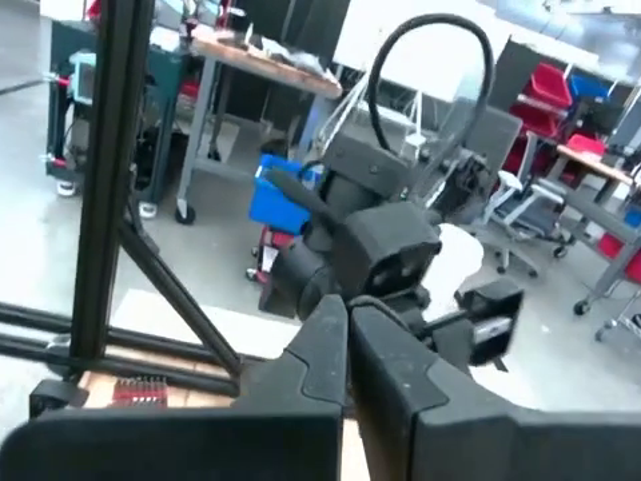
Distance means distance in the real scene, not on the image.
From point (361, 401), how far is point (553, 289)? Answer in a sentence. The vector from point (361, 401) to point (553, 289) has a length of 3.839 m.
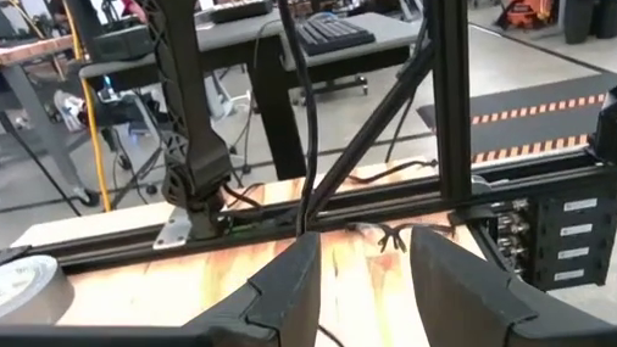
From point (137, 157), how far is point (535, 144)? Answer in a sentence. The vector from point (137, 157) to point (535, 144) has a length of 2.674 m.
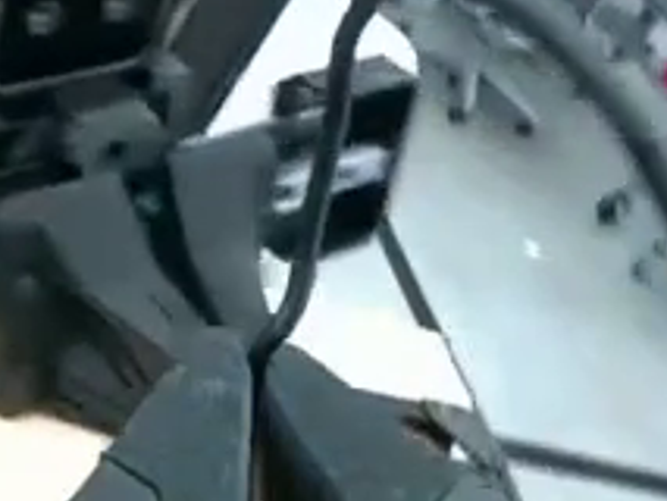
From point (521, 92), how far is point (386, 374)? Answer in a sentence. The vector from point (521, 92) to point (386, 374) has a length of 3.385 m.
